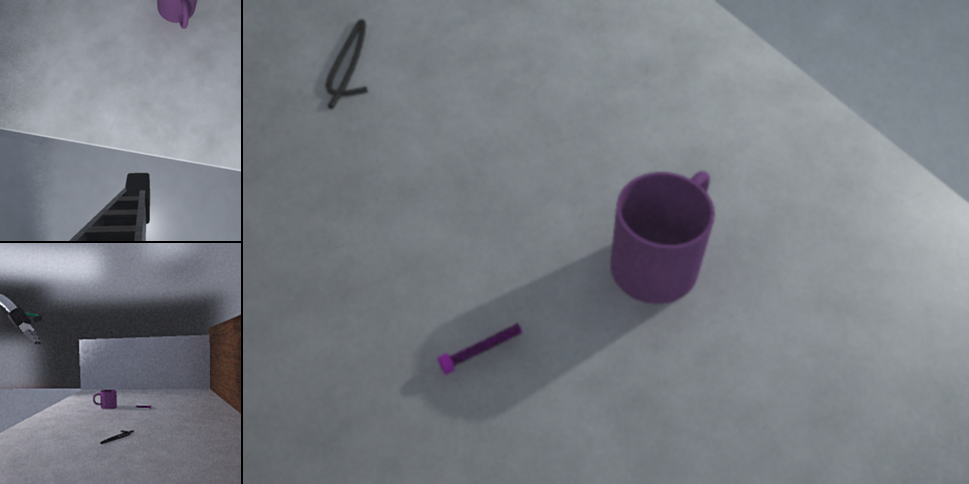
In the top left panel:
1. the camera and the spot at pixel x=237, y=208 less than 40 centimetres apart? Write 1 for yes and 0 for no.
0
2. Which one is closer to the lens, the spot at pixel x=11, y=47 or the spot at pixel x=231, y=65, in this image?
the spot at pixel x=231, y=65
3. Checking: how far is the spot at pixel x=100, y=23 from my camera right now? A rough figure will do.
approx. 47 centimetres
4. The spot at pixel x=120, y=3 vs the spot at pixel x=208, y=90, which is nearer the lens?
the spot at pixel x=208, y=90
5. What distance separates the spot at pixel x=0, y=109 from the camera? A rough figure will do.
approx. 46 centimetres
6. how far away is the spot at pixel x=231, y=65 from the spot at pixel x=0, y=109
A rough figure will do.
approx. 43 centimetres
